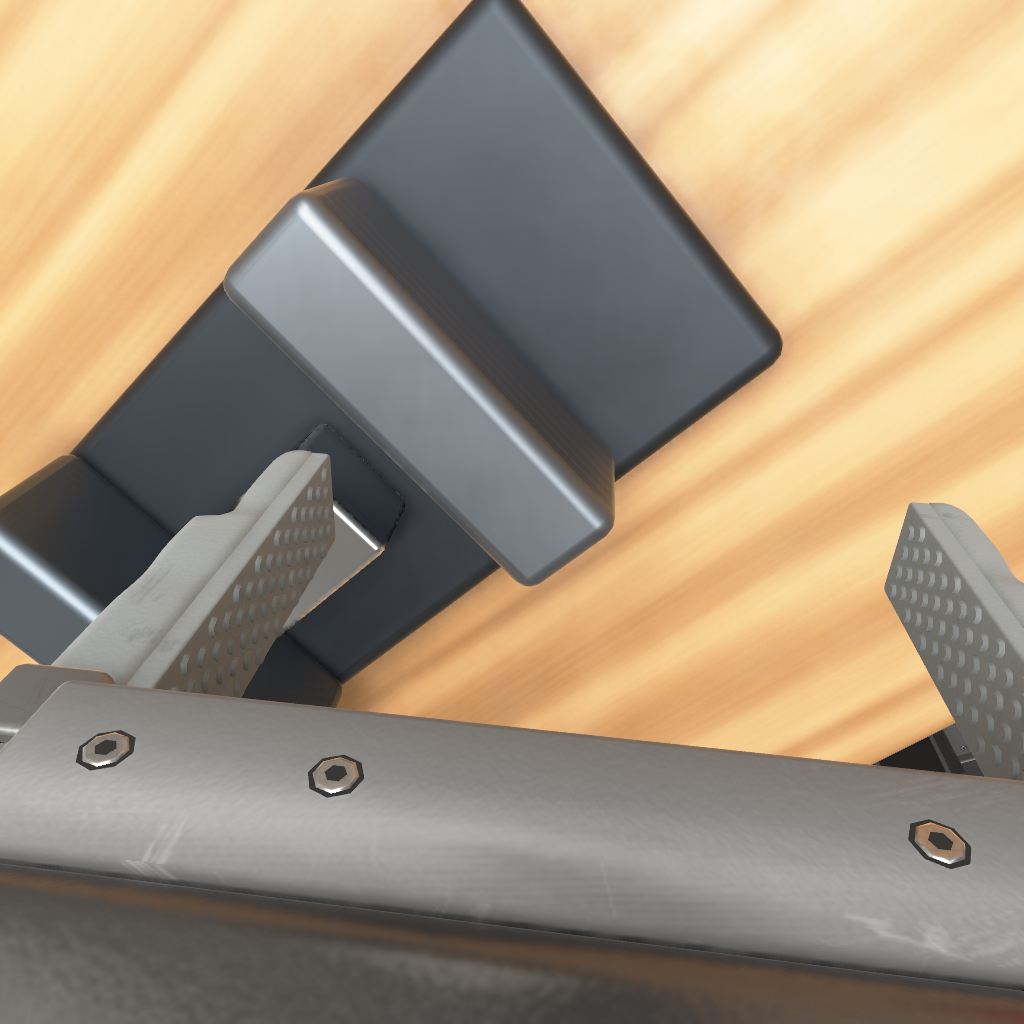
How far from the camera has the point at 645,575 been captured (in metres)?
0.420

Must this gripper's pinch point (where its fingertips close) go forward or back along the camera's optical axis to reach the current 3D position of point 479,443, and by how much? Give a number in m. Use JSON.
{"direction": "forward", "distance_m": 0.135}

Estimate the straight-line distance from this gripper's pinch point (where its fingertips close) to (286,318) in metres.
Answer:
0.170

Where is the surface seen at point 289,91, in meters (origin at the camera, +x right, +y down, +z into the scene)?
(-0.091, -0.171, 0.334)

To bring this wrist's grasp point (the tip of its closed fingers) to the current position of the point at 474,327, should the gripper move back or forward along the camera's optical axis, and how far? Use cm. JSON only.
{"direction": "forward", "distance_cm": 15.4}

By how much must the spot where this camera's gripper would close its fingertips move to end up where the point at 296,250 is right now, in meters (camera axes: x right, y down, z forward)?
(-0.091, -0.089, 0.110)

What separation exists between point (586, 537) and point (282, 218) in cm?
15.5

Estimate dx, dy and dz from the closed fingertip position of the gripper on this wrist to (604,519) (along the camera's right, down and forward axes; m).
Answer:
(0.016, 0.001, 0.146)

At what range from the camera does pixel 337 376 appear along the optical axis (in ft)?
0.958

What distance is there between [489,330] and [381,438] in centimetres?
6.6

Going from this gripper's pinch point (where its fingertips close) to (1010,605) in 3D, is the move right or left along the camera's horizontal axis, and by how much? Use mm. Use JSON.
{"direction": "right", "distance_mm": 55}

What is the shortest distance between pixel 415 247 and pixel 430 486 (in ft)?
0.310

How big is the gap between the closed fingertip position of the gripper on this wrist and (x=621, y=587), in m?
0.267

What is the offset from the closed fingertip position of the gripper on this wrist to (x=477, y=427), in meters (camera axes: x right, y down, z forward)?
(-0.031, -0.032, 0.132)

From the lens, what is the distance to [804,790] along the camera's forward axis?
0.071m

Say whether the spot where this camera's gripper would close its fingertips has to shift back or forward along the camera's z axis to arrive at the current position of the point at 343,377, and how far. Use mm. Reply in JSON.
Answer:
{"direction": "forward", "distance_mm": 129}

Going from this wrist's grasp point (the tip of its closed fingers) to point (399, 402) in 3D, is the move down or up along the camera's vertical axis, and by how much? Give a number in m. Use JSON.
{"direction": "up", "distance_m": 0.041}

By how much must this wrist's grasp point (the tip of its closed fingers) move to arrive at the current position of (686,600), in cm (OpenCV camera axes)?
(7.2, 4.4, 26.2)

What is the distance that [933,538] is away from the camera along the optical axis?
0.466ft

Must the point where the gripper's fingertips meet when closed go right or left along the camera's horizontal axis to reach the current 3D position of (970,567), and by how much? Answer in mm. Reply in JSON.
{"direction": "right", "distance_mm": 55}
